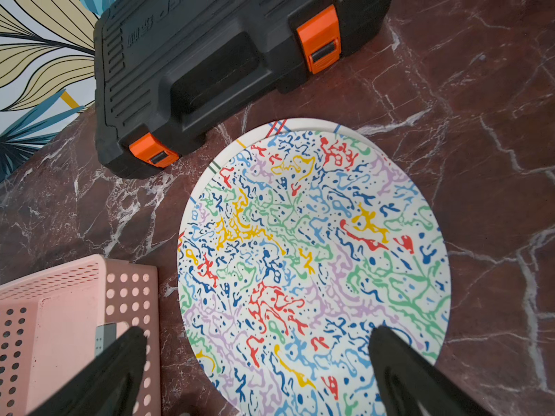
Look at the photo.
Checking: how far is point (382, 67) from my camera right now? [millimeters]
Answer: 257
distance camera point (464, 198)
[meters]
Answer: 0.209
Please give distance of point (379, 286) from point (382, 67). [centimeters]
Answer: 20.8
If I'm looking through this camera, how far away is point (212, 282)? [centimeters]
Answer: 25.7
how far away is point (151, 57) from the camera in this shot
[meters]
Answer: 0.278
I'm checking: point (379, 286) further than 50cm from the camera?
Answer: No.
